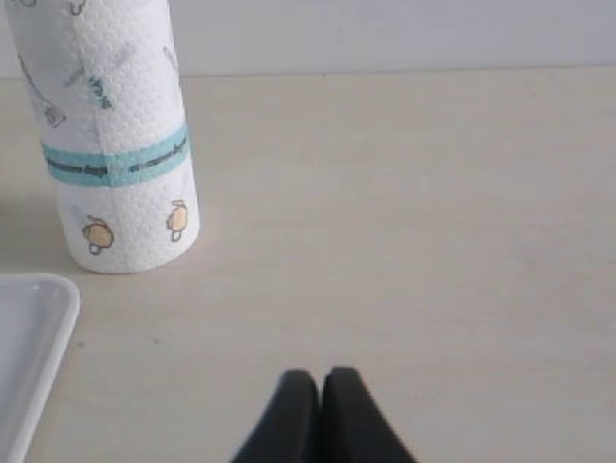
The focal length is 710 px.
From the wrist camera view, how far is the roll from the fingertips? Say it as you would aloud.
twenty-nine centimetres
